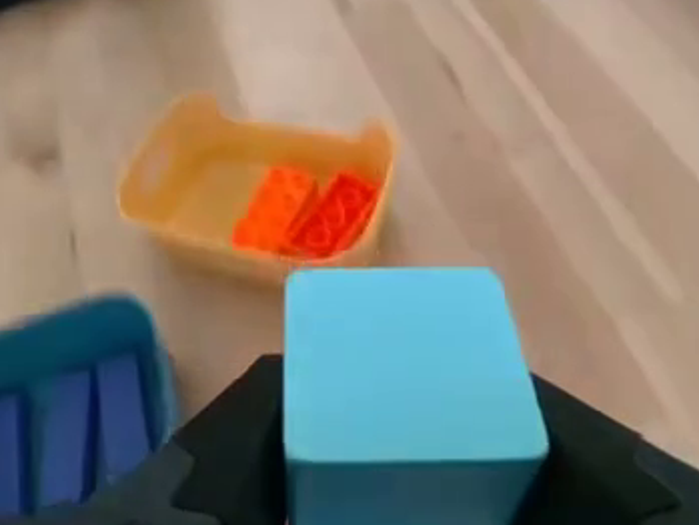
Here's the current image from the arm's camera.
what is distance of the surface at (533, 153) to the camera
Answer in centimeters. Return JSON. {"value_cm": 42.4}
please estimate depth for the surface at (335, 325)
Answer in centimeters. Return JSON. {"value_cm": 8.6}
distance the surface at (281, 479) and the surface at (307, 459)
Answer in centimeters. Return JSON. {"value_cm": 1.6}
Is the surface at (531, 331) more remote from the camera than the surface at (281, 479)? Return JSON. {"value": true}
For the surface at (561, 353) and the surface at (83, 45), whose distance to the camera is larger? Return JSON. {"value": "surface at (83, 45)"}
What is the true 3D distance from the surface at (561, 353) to the surface at (531, 331), in centimeters? Return JSON. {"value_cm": 2.0}
